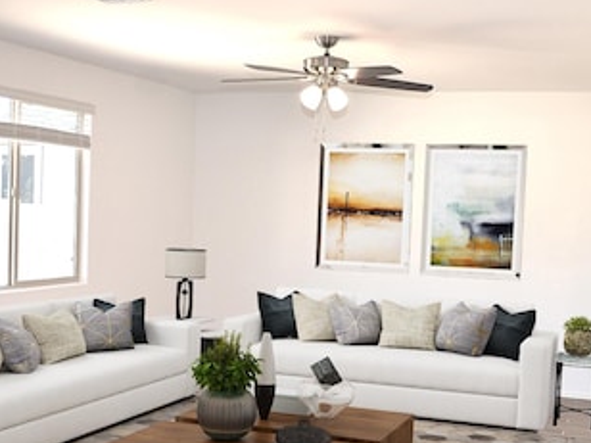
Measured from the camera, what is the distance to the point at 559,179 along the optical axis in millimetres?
8604

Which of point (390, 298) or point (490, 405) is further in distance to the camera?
point (390, 298)

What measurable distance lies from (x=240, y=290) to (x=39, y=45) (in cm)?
348

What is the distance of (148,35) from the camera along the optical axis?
6.68 metres

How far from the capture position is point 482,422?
6943mm

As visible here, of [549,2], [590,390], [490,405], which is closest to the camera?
[549,2]

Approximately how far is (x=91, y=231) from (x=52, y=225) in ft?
1.29

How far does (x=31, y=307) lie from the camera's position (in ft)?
21.3

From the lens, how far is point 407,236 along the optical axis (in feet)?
29.9

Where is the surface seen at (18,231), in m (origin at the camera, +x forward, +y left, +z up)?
(7.44, 2.13, -0.08)

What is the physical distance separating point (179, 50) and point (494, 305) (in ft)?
10.2

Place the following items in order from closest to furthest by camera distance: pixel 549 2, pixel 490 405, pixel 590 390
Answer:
pixel 549 2 < pixel 490 405 < pixel 590 390

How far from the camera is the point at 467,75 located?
7925 millimetres

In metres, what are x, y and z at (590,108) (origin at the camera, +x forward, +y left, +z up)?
(8.53, -2.57, 0.98)

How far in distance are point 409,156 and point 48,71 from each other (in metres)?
3.39

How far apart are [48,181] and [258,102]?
103 inches

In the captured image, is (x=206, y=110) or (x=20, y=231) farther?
(x=206, y=110)

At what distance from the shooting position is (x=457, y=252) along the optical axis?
8.93 meters

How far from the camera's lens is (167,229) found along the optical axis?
943 centimetres

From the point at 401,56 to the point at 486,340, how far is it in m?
2.22

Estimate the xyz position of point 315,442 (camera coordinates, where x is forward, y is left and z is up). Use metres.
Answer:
(4.68, -0.10, -1.08)

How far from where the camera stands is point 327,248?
9.43 m

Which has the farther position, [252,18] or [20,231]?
[20,231]
